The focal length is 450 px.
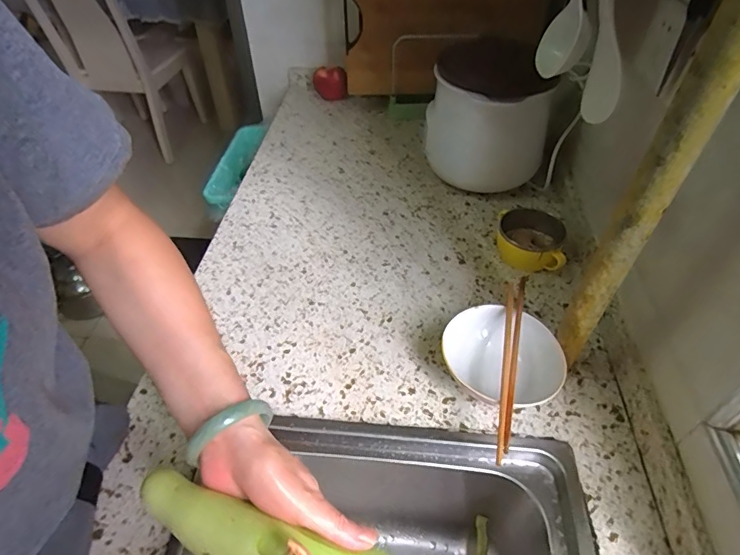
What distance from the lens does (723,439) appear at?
1.299ft

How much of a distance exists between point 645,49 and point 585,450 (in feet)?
1.578

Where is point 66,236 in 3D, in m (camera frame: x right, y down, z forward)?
(-0.240, -0.032, 0.357)

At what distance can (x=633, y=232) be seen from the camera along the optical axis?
1.234 ft

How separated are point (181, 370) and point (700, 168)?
0.568 meters

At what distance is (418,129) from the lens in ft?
3.268

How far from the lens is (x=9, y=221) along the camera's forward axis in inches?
9.57

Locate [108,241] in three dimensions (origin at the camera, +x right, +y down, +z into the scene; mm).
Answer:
(-207, -28, 357)

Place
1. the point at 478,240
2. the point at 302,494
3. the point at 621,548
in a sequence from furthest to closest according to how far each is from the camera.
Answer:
the point at 478,240 → the point at 621,548 → the point at 302,494

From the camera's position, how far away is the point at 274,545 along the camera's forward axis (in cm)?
29.1

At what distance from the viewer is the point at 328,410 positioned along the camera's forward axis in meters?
0.528

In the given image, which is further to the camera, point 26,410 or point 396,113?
point 396,113

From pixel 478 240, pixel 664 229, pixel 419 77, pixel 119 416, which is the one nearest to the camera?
pixel 119 416

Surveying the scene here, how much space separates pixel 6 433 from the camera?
23.7 centimetres

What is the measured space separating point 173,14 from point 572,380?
2401 millimetres

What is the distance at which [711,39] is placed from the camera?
0.273 m

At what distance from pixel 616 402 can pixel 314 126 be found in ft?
2.543

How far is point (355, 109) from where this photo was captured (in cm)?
104.5

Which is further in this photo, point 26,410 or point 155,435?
point 155,435

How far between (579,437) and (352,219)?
467 mm

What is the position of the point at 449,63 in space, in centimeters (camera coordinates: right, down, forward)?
(15.1, -40.5, 85.6)

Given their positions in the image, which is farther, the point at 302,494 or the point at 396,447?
the point at 396,447

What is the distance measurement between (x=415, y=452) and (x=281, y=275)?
32.6 centimetres
